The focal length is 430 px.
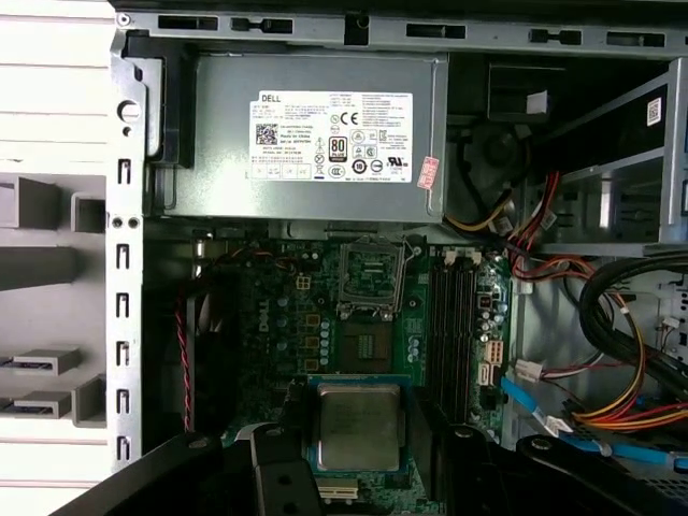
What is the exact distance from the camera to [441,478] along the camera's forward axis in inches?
4.25

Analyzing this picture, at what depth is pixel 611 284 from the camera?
0.961ft

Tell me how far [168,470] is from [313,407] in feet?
0.23

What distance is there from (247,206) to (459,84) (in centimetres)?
13.6

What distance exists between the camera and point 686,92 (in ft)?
0.66

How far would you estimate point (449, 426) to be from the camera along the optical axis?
12.0 cm

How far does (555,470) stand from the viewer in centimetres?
9.9

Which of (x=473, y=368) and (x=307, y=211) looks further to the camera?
(x=473, y=368)

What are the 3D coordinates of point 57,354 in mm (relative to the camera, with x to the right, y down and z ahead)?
(-234, 72, 346)

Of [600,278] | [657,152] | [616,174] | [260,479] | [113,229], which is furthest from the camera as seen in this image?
[600,278]

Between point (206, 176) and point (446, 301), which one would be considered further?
point (446, 301)

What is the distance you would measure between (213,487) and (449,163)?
0.32 metres

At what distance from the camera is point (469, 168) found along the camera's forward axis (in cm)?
35.5

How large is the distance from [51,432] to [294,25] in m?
0.39

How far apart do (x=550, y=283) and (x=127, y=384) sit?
1.089 ft

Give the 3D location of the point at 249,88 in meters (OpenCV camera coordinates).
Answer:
(-0.044, -0.085, 0.202)

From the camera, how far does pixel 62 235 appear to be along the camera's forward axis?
14.04 inches

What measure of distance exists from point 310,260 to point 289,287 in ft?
0.09

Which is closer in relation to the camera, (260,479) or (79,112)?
(260,479)

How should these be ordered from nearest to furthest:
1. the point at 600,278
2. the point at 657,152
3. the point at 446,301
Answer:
1. the point at 657,152
2. the point at 600,278
3. the point at 446,301

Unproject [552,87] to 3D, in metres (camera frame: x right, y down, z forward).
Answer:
(0.103, -0.087, 0.206)

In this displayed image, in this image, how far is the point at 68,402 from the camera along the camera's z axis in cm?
35.2

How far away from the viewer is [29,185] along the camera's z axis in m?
0.33
